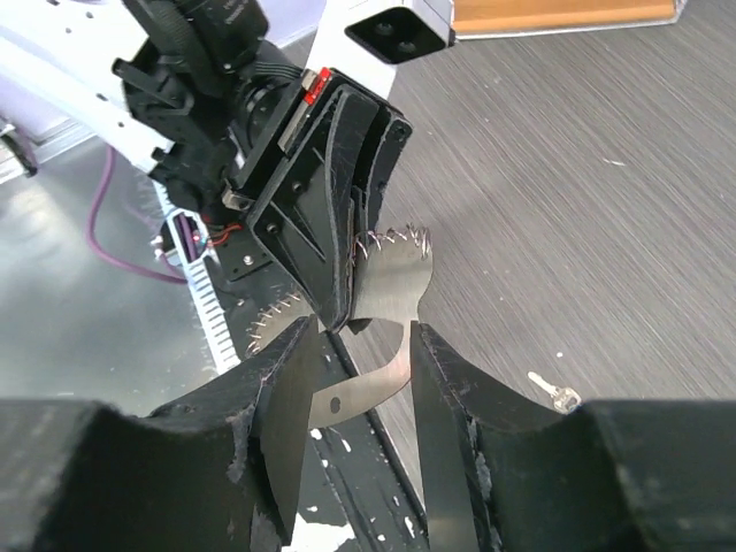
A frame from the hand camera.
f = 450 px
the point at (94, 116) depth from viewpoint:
40.7 cm.
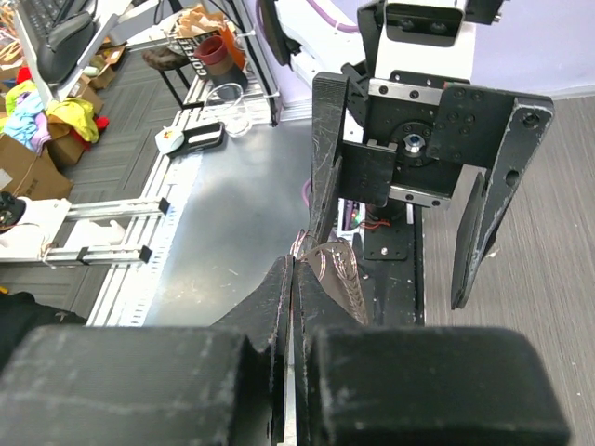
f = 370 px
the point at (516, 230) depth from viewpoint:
54.7 cm.
